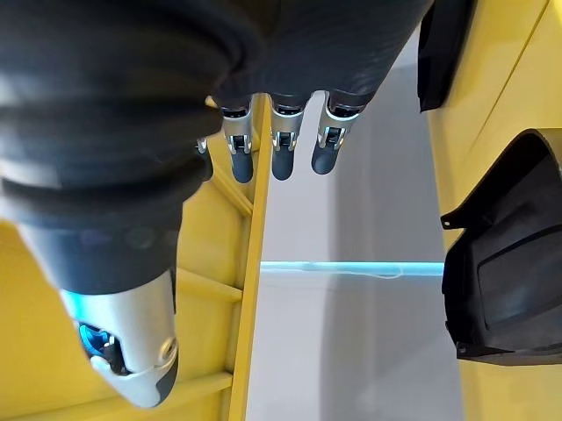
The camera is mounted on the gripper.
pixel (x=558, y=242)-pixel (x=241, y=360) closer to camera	pixel (x=558, y=242)
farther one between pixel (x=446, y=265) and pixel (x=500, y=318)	pixel (x=446, y=265)
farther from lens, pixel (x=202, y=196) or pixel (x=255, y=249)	pixel (x=255, y=249)
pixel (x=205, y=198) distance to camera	46.2 cm
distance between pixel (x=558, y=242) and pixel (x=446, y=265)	15.2 cm
